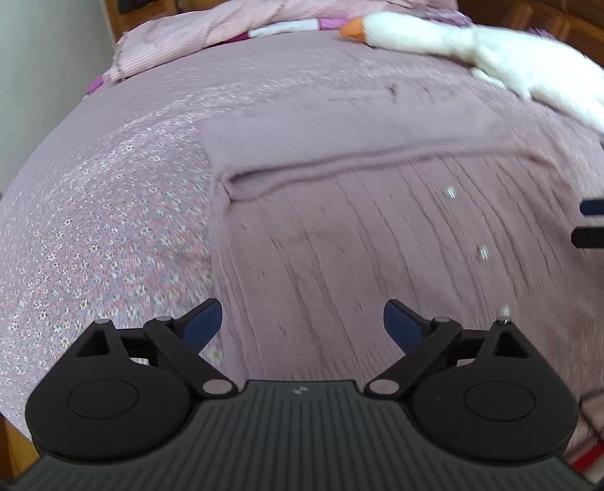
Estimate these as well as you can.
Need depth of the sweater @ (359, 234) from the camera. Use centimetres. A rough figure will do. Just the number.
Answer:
25
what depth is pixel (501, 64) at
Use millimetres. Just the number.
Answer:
445
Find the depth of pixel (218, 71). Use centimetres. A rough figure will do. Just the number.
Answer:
61
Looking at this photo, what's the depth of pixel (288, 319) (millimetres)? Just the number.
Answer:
202
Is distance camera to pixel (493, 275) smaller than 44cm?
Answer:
Yes
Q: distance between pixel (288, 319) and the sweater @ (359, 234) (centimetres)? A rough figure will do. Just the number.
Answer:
10
